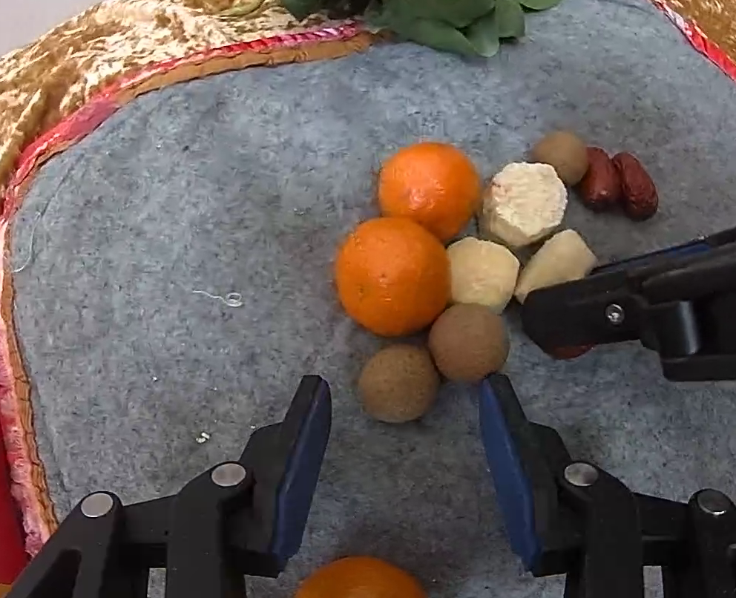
Tell which is farther away: point column 470, row 307 or point column 224, row 214.
From the camera's viewpoint, the farther of point column 470, row 307 and point column 224, row 214 is point column 224, row 214.
Which is the more faraway one, point column 35, row 111 or point column 208, row 495?
Comparing point column 208, row 495 and point column 35, row 111, the more distant object is point column 35, row 111.
Point column 397, row 23 — depth? In cm, please.
The distance from the camera to point column 397, row 23 is 17.7 cm.
Camera distance of point column 136, row 154? In cm, please.
The camera sees point column 136, row 154 at a depth of 15.2 cm.
dist point column 35, row 111 to point column 224, row 214? In cm, please.
From point column 35, row 111 to point column 224, row 214 it is 12.5 cm.
what depth is point column 311, row 249 at
In cm, please.
Relative to the camera, point column 311, row 249 sits at a depth of 15.3 cm.
